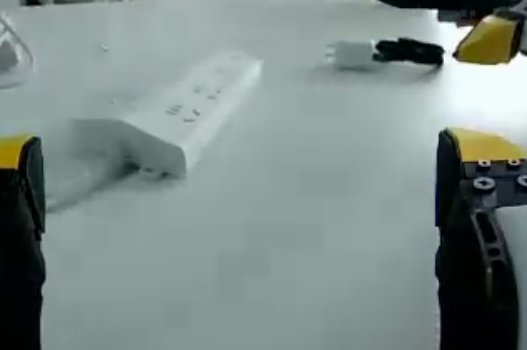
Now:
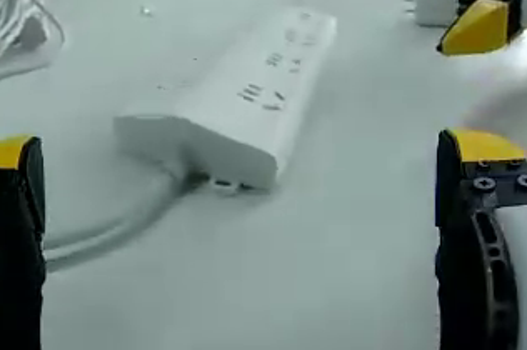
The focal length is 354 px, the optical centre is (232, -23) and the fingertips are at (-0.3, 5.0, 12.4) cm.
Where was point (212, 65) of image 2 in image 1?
[152, 88]
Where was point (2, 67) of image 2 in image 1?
out of view
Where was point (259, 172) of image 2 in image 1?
[176, 165]
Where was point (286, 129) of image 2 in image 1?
[198, 137]
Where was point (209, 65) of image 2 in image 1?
[149, 88]
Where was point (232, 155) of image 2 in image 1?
[158, 151]
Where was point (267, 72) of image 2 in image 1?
[191, 97]
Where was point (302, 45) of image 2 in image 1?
[225, 80]
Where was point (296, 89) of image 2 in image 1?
[211, 111]
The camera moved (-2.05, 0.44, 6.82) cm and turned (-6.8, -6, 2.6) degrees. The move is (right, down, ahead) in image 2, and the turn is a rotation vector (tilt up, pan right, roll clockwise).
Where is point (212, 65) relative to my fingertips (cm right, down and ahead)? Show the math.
In image 1: (152, 88)
Lens distortion: too large to triangulate
Depth by eye ≈ 21.1 cm
Right of the camera ≈ -1.2 cm
Down from the camera ≈ 5.4 cm
Offset = (right, down, depth) - fingertips = (-1.2, 5.4, 21.1) - (-0.3, 5.0, 12.4) = (-0.9, 0.4, 8.7) cm
Between the fingers? no
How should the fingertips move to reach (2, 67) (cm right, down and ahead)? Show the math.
In image 1: out of view, so can't triangulate
Depth by eye ≈ 26.8 cm
Right of the camera ≈ -21.2 cm
Down from the camera ≈ 8.3 cm
Offset = (right, down, depth) - fingertips = (-21.2, 8.3, 26.8) - (-0.3, 5.0, 12.4) = (-20.9, 3.3, 14.4) cm
Between the fingers? no
